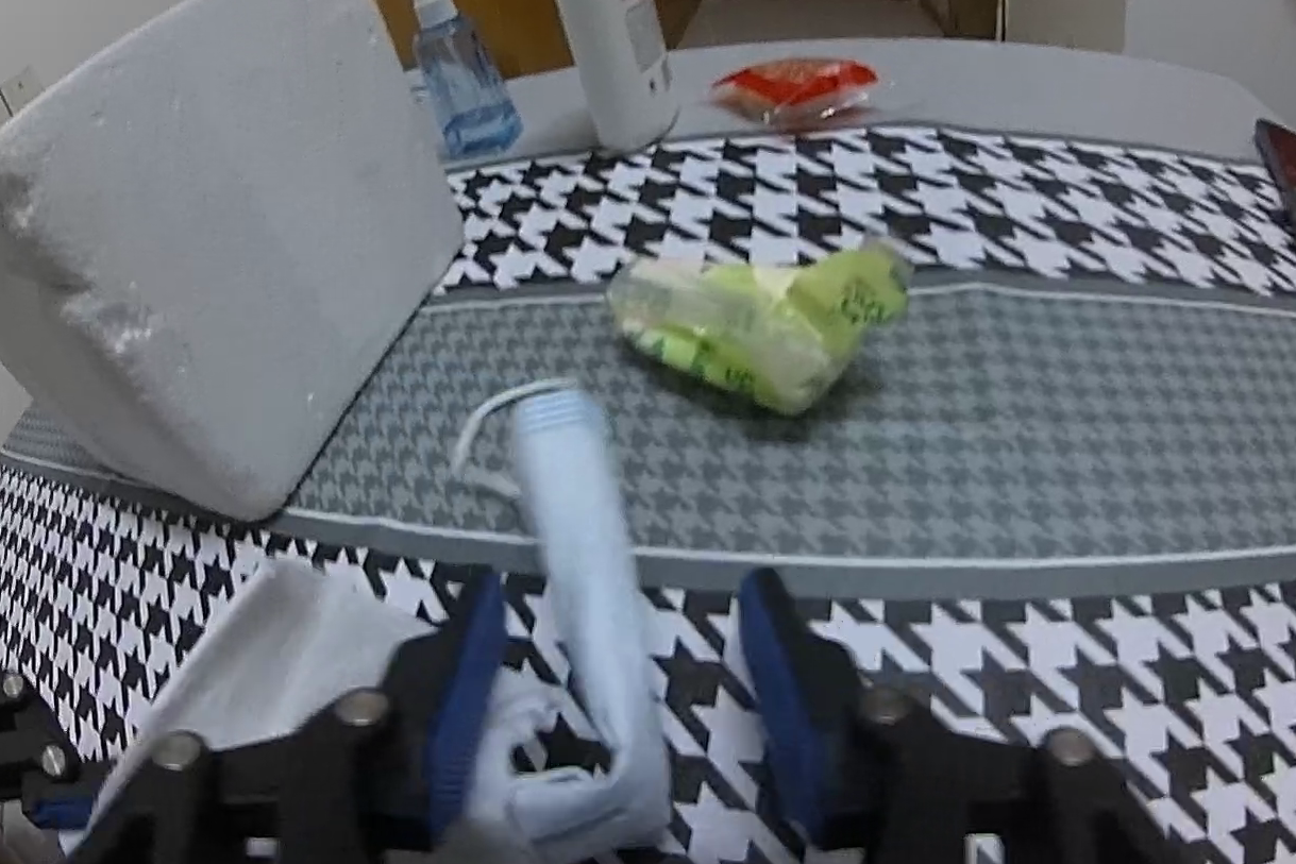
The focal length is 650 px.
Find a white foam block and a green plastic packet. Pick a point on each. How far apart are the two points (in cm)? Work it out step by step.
White foam block: at (194, 223), depth ~ 16.0 cm
Green plastic packet: at (757, 329), depth ~ 16.8 cm
Offset across the image ~ 16.9 cm
Depth offset = 16.8 - 16.0 = 0.8 cm
Total distance = sqrt(offset across the image**2 + depth offset**2) = sqrt(16.9**2 + 0.8**2) = 16.9 cm
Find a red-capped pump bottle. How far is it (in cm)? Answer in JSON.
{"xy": [602, 0], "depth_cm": 25.9}
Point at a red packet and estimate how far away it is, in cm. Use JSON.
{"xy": [795, 87], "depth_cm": 28.7}
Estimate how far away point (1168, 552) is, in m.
0.123
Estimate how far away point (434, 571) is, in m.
0.179
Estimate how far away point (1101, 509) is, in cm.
13.8
